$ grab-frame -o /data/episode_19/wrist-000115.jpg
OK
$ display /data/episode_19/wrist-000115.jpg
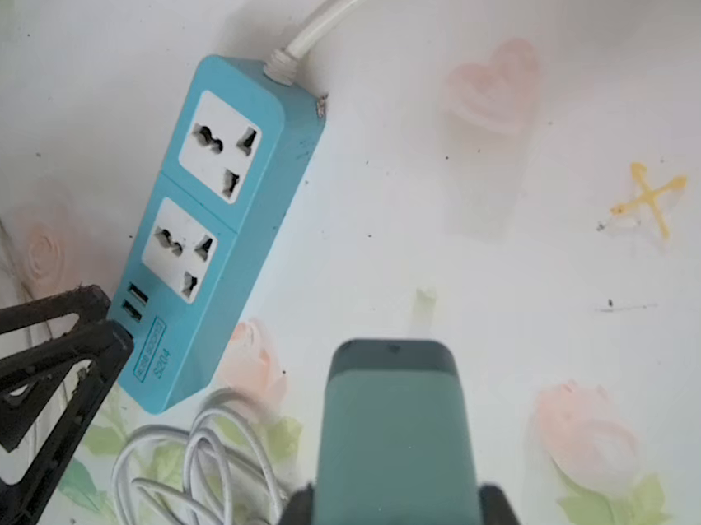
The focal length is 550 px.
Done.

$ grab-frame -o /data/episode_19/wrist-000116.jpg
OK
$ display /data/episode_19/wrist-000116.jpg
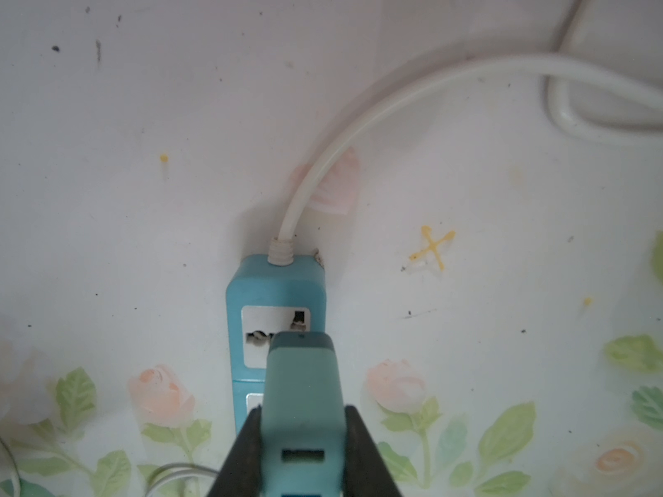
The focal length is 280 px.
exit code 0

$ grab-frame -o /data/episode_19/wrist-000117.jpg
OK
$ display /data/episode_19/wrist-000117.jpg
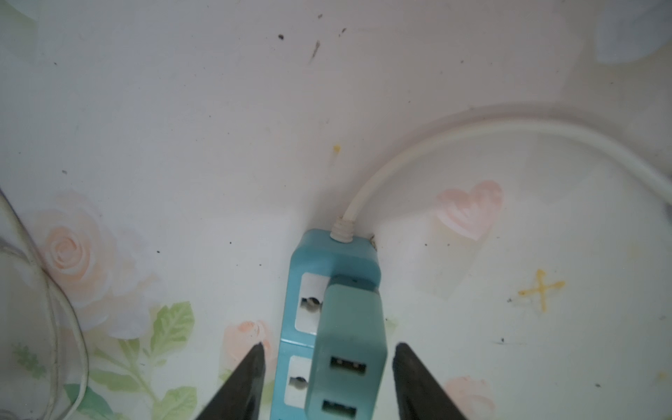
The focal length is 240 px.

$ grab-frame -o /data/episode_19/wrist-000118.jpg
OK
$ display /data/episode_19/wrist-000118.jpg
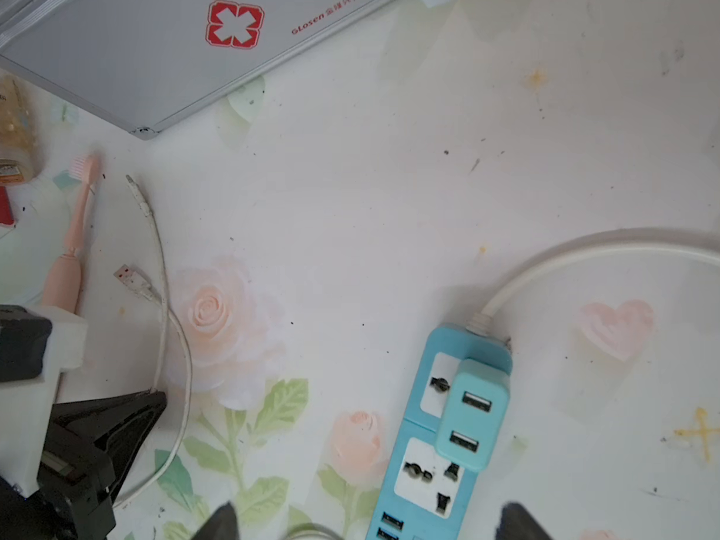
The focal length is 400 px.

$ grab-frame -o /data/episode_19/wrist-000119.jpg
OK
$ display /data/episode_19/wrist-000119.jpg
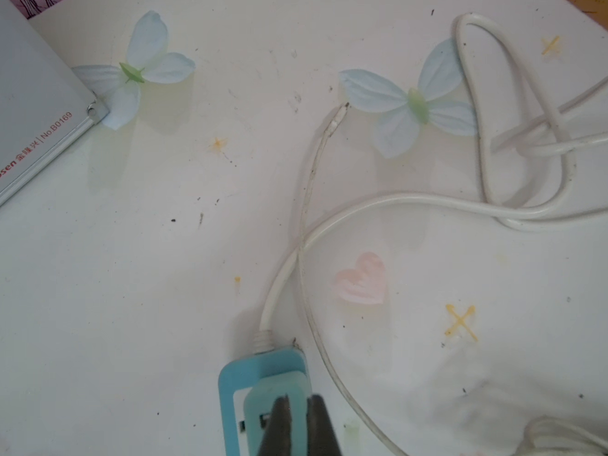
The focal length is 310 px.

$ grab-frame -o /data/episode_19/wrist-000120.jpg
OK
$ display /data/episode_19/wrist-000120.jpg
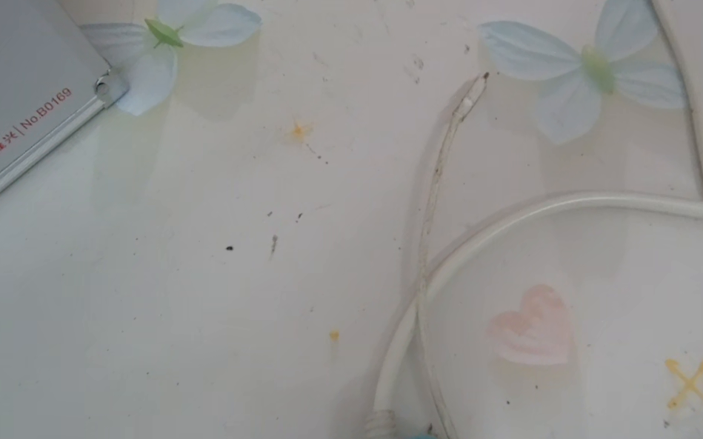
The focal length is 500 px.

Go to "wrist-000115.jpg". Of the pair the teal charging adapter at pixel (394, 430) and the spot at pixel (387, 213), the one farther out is the spot at pixel (387, 213).
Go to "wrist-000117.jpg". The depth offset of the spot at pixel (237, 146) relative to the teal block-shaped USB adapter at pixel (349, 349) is 6.5 centimeters.
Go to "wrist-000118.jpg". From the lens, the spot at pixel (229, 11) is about 25.4 centimeters away.
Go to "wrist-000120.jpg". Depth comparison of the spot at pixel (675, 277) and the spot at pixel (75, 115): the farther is the spot at pixel (75, 115).
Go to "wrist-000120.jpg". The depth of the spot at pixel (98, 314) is 24.0 centimeters.
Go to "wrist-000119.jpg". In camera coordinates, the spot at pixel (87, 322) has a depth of 20.8 centimeters.
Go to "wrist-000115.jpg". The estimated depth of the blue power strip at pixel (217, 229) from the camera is 24.5 centimeters.
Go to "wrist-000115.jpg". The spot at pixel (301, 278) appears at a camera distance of 26.8 centimeters.
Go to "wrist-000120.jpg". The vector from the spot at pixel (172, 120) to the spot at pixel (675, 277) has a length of 25.7 centimeters.
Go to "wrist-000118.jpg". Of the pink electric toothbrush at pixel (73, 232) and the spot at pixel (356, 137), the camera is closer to the spot at pixel (356, 137).
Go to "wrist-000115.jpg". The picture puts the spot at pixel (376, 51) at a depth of 22.7 centimeters.
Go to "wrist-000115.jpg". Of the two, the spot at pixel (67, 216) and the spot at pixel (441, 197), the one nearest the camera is the spot at pixel (441, 197).
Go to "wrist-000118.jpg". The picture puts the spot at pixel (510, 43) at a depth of 25.9 centimeters.
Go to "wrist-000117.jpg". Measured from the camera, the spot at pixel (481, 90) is 12.9 centimeters away.
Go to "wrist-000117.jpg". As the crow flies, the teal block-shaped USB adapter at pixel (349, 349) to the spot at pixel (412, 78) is 13.1 centimeters.
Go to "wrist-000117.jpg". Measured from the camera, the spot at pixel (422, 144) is 13.7 centimeters away.
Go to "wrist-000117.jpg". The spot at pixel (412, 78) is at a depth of 13.1 centimeters.
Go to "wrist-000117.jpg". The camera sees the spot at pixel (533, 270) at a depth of 14.6 centimeters.
